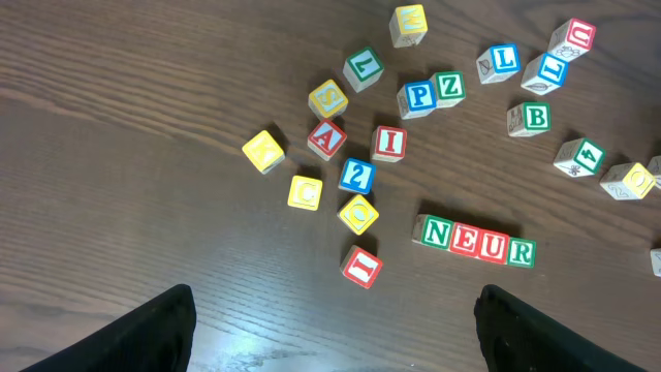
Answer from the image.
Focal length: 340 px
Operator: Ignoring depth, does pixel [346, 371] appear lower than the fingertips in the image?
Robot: Yes.
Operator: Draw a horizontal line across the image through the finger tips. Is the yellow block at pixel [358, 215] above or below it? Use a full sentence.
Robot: In the image, the yellow block at pixel [358, 215] is above the finger tips.
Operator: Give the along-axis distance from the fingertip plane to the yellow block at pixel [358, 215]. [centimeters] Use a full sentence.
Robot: The remaining forward travel before the fingers are even with the yellow block at pixel [358, 215] is 21.3cm.
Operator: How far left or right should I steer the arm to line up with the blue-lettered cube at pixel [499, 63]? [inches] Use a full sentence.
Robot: Compared with the fingertips, the blue-lettered cube at pixel [499, 63] sits off to the side by 7.0in right.
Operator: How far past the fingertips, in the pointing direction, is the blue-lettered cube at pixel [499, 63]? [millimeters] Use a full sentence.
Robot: The gripper's remaining advance to be level with the blue-lettered cube at pixel [499, 63] is 307mm.
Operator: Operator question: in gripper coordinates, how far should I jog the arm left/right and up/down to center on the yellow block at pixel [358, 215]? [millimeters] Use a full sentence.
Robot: To line the gripper up with the yellow block at pixel [358, 215] in its own frame, it should move 26mm right and 98mm down.
